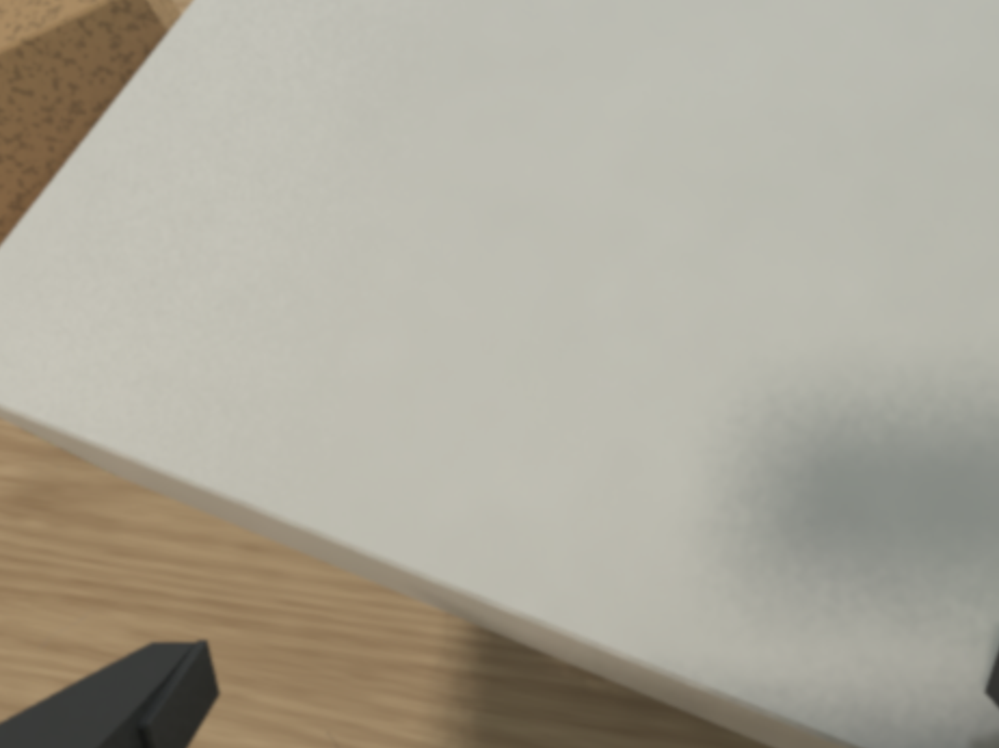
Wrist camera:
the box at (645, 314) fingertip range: 6.5 centimetres
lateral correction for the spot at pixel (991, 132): right
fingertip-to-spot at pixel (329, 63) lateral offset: 5.9 centimetres to the left
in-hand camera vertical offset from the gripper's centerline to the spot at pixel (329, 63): 8.8 centimetres up
